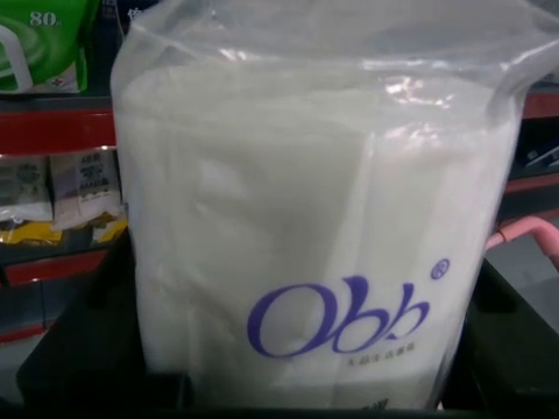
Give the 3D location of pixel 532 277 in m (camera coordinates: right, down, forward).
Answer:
(1.139, 0.309, 1.794)

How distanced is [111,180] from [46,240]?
0.497ft

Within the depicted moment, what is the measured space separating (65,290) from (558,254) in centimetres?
103.8

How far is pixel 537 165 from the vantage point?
119.1cm

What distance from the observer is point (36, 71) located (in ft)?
0.844

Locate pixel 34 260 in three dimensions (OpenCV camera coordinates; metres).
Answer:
(-0.415, 0.086, 0.611)

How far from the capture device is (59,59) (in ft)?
0.839

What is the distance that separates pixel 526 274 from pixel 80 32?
2.022m

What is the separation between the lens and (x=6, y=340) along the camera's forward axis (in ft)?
2.959

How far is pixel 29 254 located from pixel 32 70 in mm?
467

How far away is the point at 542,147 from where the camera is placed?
1128 millimetres

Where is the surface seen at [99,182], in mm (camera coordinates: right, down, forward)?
(-305, -46, 620)

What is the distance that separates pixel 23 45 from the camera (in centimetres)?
23.2

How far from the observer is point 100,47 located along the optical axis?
290mm

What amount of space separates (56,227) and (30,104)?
39.9 centimetres

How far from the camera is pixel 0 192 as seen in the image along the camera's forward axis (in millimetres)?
587

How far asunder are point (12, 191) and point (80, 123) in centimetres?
40.8

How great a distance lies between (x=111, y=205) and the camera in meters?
0.615
